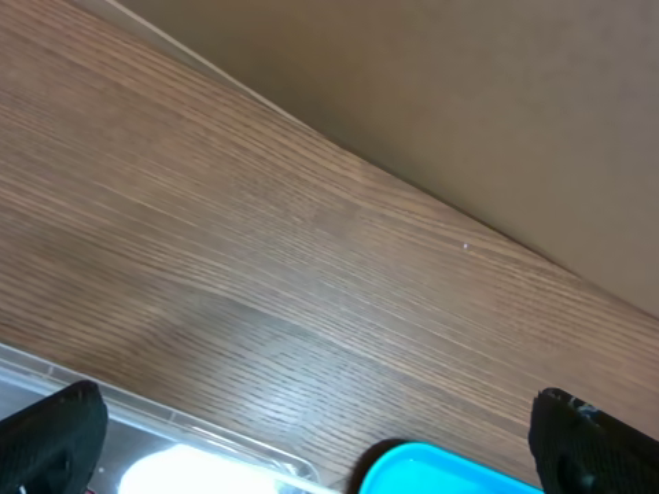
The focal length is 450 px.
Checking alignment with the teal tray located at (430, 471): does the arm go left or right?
Right
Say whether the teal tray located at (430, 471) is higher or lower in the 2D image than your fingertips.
Lower
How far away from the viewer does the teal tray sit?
Approximately 0.353 m
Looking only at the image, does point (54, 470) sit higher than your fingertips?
No
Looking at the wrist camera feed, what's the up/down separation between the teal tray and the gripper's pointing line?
Down 0.243 m
